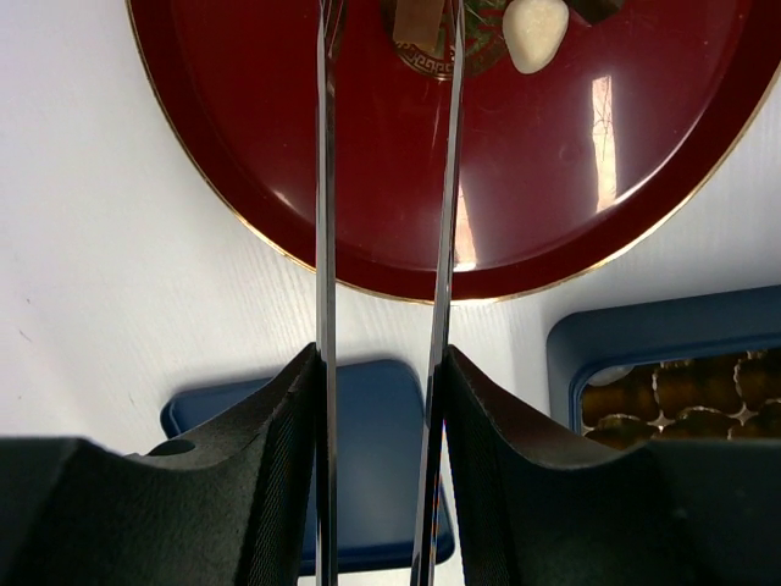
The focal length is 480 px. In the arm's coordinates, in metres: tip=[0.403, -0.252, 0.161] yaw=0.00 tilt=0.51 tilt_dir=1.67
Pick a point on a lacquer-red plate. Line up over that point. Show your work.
Lacquer-red plate: pixel (587, 149)
Going straight down, the gripper lands at: (397, 240)
Gap right in the image: about 0.101 m
Gap up in the image: about 0.052 m
Image right, in the arm's axes = (cos(yaw), sin(yaw)) = (cos(0.00), sin(0.00)) = (1.000, 0.000)
Image up, in the arm's axes = (-sin(yaw), cos(yaw)) = (0.000, 1.000)
Move = gap right * image right + gap up * image up = 0.101 * (1.000, 0.000) + 0.052 * (0.000, 1.000) = (0.101, 0.052) m
Target = tip + move = (0.403, -0.252) + (0.101, 0.052) = (0.504, -0.200) m
Length of the move = sqrt(0.101^2 + 0.052^2) = 0.114 m
Already lined up (within 0.02 m)? 0.114 >= 0.02, so no
